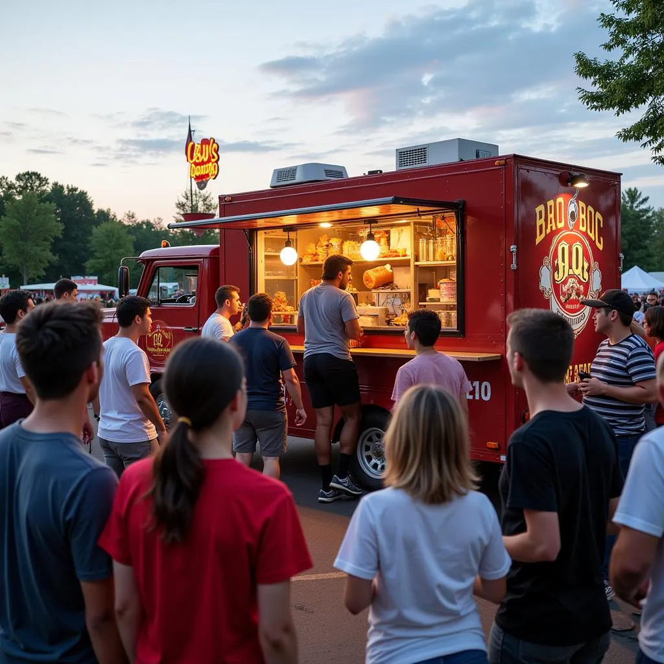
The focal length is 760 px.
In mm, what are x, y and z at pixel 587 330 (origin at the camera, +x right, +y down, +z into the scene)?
(2534, -16, 7523)

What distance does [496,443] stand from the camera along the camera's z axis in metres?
6.68

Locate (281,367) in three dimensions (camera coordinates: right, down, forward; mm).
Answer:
(-440, 305, 6562)

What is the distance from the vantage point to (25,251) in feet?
210

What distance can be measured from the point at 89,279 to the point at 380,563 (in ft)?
223

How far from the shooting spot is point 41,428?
213 centimetres

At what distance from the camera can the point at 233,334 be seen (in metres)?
7.37

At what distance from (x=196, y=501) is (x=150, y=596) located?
0.98 feet

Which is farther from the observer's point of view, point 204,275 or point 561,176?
point 204,275

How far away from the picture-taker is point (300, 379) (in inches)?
326

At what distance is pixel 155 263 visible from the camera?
400 inches

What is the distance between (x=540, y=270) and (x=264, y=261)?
3648 millimetres

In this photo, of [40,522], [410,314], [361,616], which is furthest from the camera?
[410,314]

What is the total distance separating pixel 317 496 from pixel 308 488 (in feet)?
1.10

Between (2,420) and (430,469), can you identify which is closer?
(430,469)

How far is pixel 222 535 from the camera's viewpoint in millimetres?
1838

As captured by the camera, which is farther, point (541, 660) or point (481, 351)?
point (481, 351)

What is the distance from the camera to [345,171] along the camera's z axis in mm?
8953

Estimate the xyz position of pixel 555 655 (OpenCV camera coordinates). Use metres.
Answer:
(0.70, 1.01, 2.38)

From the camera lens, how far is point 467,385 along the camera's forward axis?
5.97 meters

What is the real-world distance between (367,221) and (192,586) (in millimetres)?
7081

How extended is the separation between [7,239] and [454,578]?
68629 millimetres

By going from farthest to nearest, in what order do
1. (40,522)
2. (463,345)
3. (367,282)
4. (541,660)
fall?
1. (367,282)
2. (463,345)
3. (541,660)
4. (40,522)
